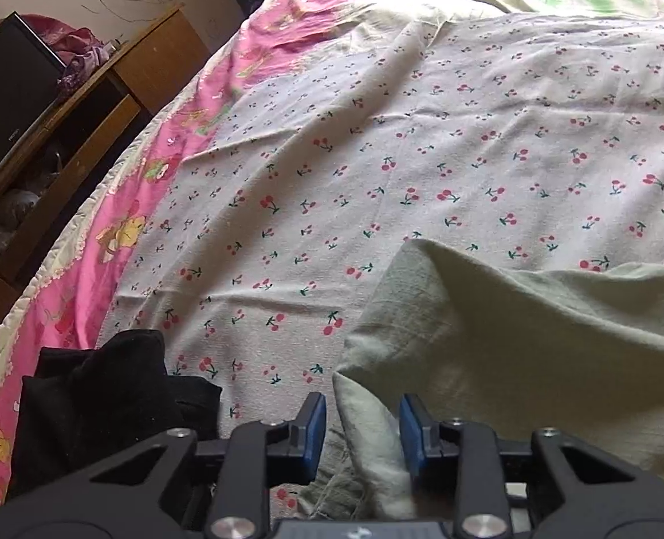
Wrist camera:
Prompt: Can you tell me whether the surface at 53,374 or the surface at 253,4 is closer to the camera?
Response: the surface at 53,374

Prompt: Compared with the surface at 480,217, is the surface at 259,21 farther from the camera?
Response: yes

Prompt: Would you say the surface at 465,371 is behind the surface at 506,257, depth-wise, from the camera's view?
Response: no

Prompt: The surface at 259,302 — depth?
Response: about 31 cm

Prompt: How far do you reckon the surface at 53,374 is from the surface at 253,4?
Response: about 228 cm

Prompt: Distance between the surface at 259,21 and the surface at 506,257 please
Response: about 93 cm

